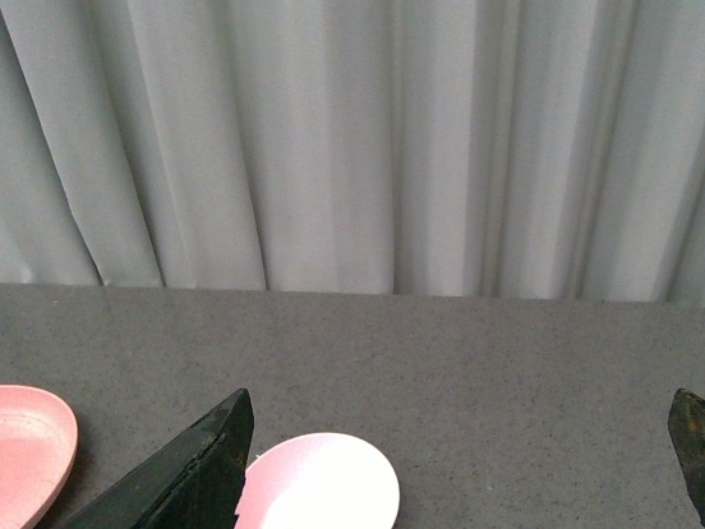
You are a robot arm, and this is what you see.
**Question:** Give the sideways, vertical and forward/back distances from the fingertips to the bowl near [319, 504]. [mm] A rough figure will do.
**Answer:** 81 millimetres to the left, 288 millimetres down and 191 millimetres forward

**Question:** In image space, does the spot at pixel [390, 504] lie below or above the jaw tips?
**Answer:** below

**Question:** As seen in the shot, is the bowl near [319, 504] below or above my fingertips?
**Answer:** below

